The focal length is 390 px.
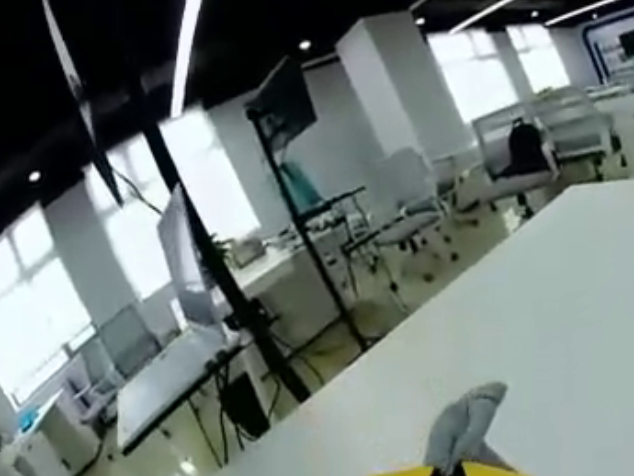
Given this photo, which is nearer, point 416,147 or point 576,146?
point 576,146

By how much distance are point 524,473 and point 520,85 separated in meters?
6.225

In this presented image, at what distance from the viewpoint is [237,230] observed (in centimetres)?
458.1

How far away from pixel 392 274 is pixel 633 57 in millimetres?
4448

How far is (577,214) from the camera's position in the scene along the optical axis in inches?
25.66

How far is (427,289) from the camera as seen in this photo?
2762 millimetres

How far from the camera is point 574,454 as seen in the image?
8.54 inches

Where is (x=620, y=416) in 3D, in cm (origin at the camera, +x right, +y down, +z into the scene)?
(23.8, 14.2, 21.8)

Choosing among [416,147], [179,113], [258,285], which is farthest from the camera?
[179,113]

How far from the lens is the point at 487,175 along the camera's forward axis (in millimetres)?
2650

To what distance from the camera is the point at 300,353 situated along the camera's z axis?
291.2 cm

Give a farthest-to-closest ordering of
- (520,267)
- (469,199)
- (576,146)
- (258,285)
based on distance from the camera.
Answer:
(469,199) → (576,146) → (258,285) → (520,267)

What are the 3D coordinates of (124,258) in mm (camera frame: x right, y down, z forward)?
(-2329, 147, 4232)

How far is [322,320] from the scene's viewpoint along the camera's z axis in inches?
117.33

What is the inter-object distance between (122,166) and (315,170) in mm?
2379

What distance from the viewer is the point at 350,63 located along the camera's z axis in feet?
14.507

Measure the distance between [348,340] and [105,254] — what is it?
10.497 feet

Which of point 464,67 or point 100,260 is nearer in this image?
point 100,260

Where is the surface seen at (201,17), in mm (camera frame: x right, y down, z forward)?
(-1193, -1992, 3051)

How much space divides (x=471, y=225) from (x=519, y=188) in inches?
54.31

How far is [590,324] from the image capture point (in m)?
0.346

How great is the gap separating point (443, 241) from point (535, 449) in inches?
136.18

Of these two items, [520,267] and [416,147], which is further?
[416,147]
